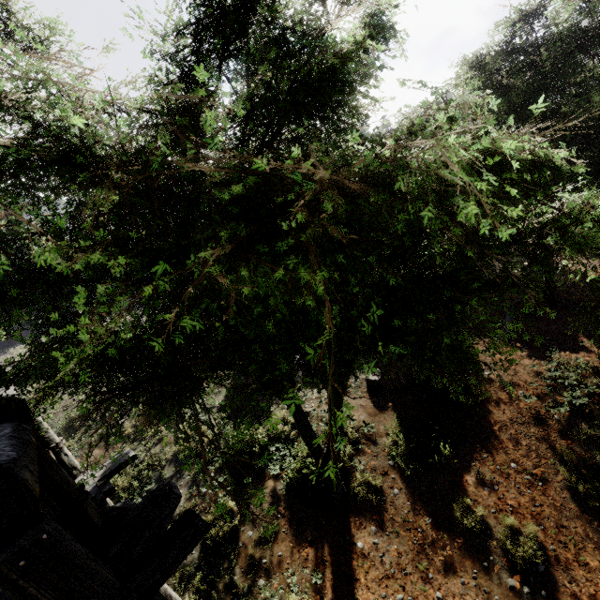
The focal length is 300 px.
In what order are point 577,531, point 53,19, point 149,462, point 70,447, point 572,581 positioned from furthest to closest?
point 70,447 > point 149,462 > point 577,531 > point 572,581 > point 53,19

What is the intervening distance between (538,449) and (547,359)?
281 cm

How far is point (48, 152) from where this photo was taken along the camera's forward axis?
2.52m

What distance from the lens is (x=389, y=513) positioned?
245 inches

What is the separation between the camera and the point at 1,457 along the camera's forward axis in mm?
2732

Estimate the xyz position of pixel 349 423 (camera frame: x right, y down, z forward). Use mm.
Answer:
(1325, 3320, 8078)

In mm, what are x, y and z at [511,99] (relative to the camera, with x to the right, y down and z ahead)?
(5255, -4975, 7457)

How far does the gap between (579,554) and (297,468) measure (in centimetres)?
536

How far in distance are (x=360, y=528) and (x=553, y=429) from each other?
4.91 meters

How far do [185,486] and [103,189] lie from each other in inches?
326

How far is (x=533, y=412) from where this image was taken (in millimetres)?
7285

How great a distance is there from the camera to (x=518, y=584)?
4.99m

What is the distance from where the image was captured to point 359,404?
349 inches

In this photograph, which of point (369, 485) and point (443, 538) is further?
point (369, 485)

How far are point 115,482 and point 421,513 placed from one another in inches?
314

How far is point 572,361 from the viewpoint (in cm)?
806

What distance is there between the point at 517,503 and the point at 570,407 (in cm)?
286

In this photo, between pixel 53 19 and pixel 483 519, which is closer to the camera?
pixel 53 19

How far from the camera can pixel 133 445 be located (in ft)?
32.0

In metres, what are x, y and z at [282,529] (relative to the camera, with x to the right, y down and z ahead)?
(-0.37, 4.93, 6.46)

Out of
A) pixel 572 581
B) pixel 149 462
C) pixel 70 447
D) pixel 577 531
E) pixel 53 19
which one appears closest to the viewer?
pixel 53 19

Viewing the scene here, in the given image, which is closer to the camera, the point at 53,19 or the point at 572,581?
the point at 53,19

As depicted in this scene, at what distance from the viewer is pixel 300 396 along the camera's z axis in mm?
9250
